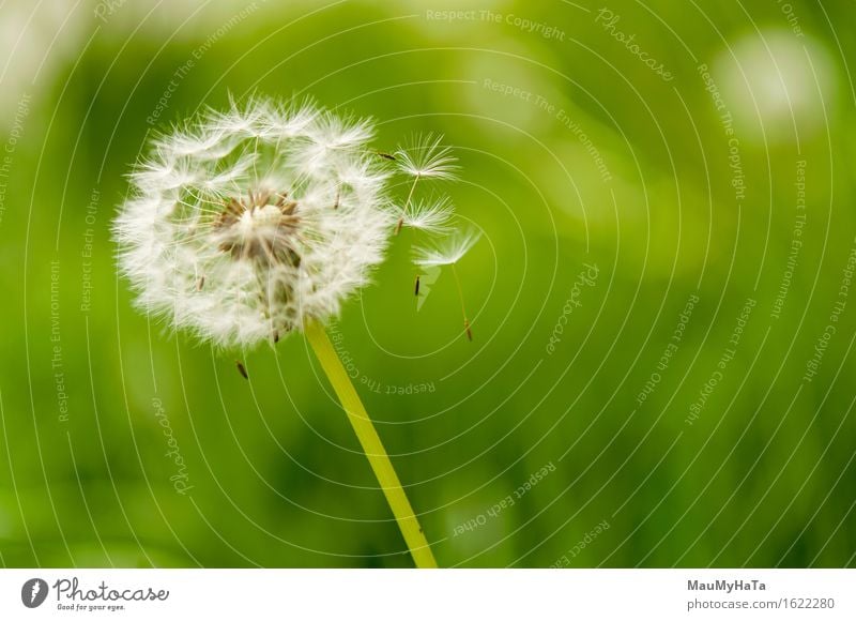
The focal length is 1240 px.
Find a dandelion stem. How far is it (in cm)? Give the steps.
Pixel: (371, 445)
Edges: (311, 321), (429, 565)
Apparent size = sqrt((429 - 311)**2 + (565 - 321)**2) = 271 px
Real size ~ 4.5 cm
Depth = focal length * real size / apparent size = 1240 * 4.5 / 271 = 20.6 cm
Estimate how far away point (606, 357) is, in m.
0.255
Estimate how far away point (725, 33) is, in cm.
26.1
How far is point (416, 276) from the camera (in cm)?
24.7
